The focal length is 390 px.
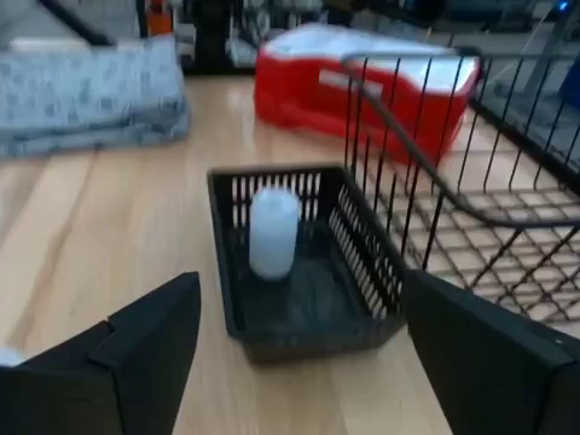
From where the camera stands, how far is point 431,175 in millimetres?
195

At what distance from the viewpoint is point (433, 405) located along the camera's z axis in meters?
0.233

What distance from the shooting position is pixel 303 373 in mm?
240

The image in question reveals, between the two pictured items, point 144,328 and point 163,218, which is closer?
point 144,328

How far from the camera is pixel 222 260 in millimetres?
237

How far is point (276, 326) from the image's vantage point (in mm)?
263

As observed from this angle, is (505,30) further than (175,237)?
Yes

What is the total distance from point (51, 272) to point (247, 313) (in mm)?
150

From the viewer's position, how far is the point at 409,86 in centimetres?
40.4

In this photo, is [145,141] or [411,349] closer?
[411,349]

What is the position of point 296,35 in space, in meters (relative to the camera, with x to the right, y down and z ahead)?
(0.008, -0.228, 0.500)

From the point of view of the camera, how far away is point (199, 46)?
585 mm

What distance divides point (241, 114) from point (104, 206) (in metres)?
0.230

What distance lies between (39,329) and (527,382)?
273 mm

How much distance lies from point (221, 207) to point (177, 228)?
1.97 inches

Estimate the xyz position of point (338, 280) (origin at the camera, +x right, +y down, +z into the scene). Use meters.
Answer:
(0.036, 0.048, 0.300)

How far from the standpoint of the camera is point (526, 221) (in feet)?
0.553
